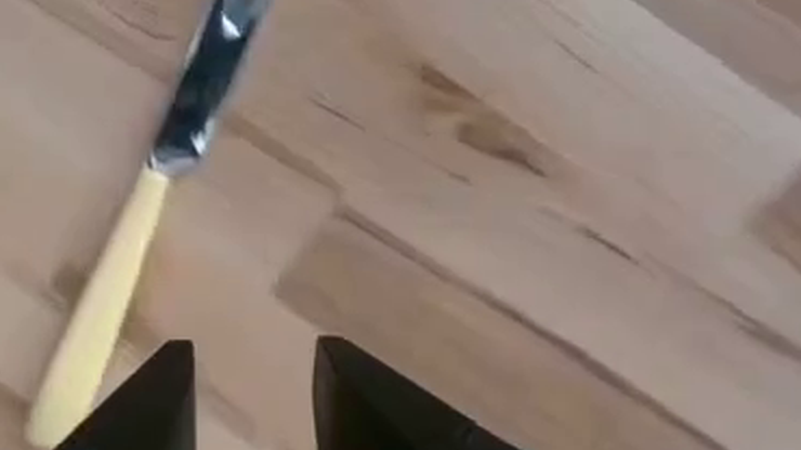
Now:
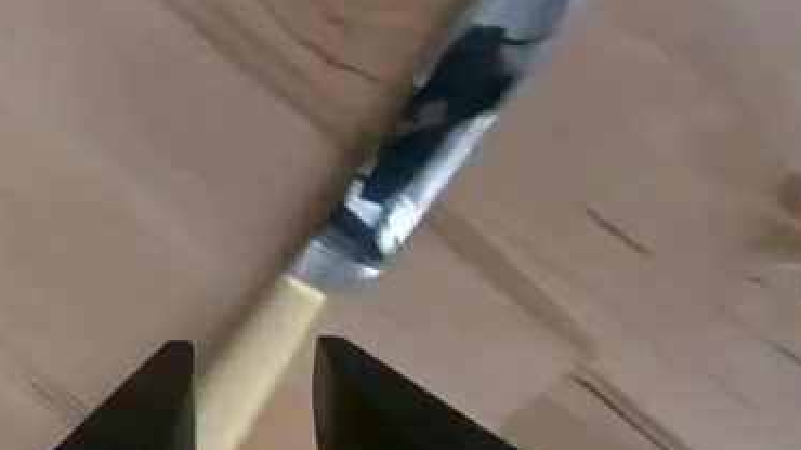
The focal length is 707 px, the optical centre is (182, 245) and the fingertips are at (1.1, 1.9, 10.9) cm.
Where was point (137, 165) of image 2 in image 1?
[42, 111]
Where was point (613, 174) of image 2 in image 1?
[326, 76]
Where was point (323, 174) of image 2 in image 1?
[155, 102]
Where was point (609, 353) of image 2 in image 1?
[352, 193]
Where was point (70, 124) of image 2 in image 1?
out of view
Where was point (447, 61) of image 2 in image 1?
[213, 22]
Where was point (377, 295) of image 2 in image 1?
[201, 173]
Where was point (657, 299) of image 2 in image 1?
[372, 153]
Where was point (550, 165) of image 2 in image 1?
[287, 75]
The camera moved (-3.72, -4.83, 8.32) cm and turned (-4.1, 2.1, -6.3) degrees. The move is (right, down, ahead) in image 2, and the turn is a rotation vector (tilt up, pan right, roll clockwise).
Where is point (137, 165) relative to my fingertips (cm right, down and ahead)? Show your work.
Same point in image 1: (42, 111)
Lens distortion: small
With the camera's turn undone = (42, 111) rotated by (4.1, -2.1, 6.3) degrees = (31, 40)
Parallax in y = 40 - 165 = -125 px
Pixels from centre = 40 - 245 = -205 px
Depth = (focal length · move down - pixels from centre · move ahead) / parallax = (707 · (-4.83) - (-205) · 8.32) / (-125) = (-3414.81 - (-1705.6)) / (-125) = -1709.21 / (-125) = 13.7 cm
Right of the camera = (x - centre x) · depth / focal length = (137 - 182) · 13.7 / 707 = -0.9 cm
Down from the camera = (y - centre y) · depth / focal length = (165 - 245) · 13.7 / 707 = -1.6 cm
Offset = (right, down, depth) - fingertips = (-0.9, -1.6, 13.7) - (1.1, 1.9, 10.9) = (-2.0, -3.5, 2.8) cm
Would the fingertips close on that exact spot? no
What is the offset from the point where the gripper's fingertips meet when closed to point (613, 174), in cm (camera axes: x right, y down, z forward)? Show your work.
Same point in image 1: (326, 76)
Lens distortion: small
With the camera's turn undone = (326, 76) rotated by (4.1, -2.1, 6.3) degrees = (322, 39)
Parallax in x = 322 - 613 = -291 px
Pixels from centre = 322 - 182 = 140 px
Depth = (focal length · move right - pixels from centre · move ahead) / parallax = (707 · (-3.72) - 140 · 8.32) / (-291) = (-2630.04 - 1164.8) / (-291) = -3794.84 / (-291) = 13.0 cm
Right of the camera = (x - centre x) · depth / focal length = (613 - 182) · 13.0 / 707 = 7.9 cm
Down from the camera = (y - centre y) · depth / focal length = (174 - 245) · 13.0 / 707 = -1.3 cm
Offset = (right, down, depth) - fingertips = (7.9, -1.3, 13.0) - (1.1, 1.9, 10.9) = (6.8, -3.2, 2.1) cm
Would the fingertips close on that exact spot? no
